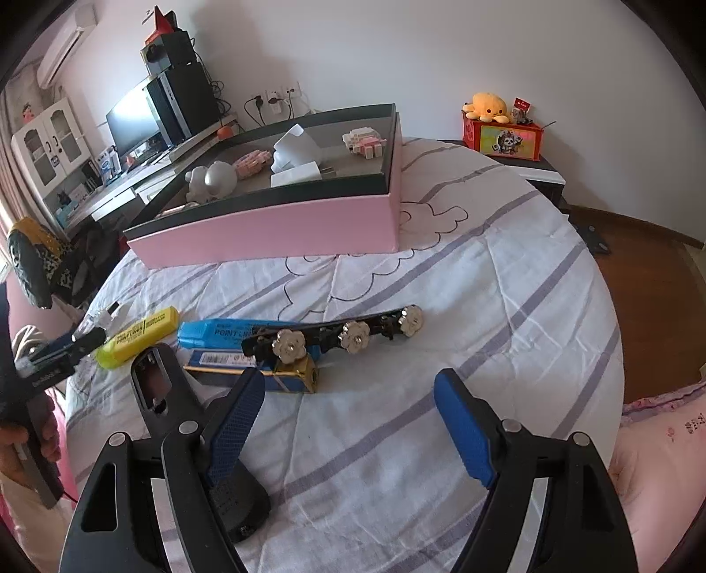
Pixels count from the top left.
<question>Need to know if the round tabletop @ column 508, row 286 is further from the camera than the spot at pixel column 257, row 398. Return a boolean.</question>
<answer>true</answer>
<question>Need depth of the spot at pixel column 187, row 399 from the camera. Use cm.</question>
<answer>approx. 13.2 centimeters</answer>
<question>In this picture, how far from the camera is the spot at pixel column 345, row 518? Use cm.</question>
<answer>approx. 8.8 centimeters</answer>
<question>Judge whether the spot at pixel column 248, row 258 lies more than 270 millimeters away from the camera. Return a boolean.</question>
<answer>false</answer>
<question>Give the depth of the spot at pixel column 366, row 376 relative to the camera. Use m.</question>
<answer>approx. 0.131 meters</answer>
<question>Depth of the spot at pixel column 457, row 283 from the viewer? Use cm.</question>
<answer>approx. 15.4 centimeters</answer>
